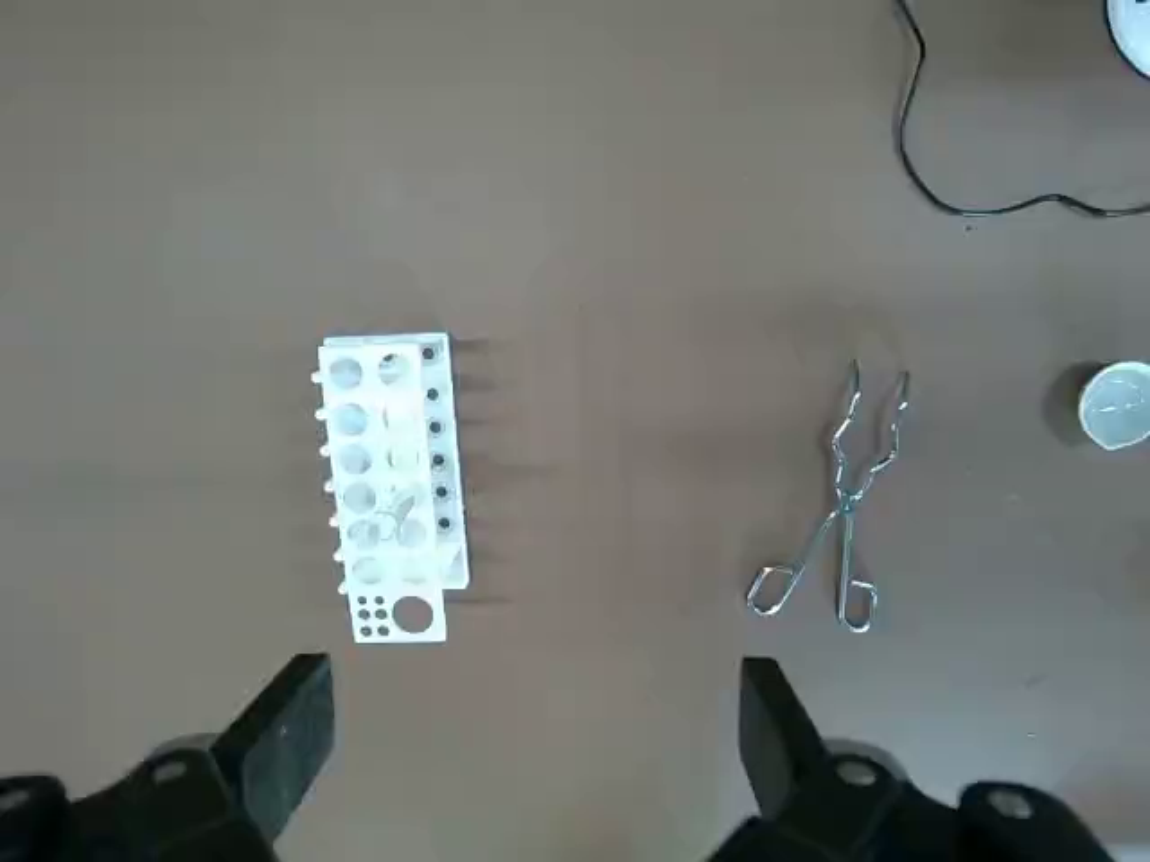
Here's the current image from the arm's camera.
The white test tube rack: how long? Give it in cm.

approximately 22.7 cm

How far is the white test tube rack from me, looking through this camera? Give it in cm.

approximately 49.4 cm

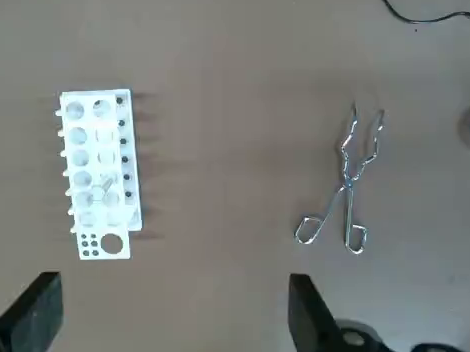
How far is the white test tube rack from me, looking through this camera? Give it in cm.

approximately 50.0 cm

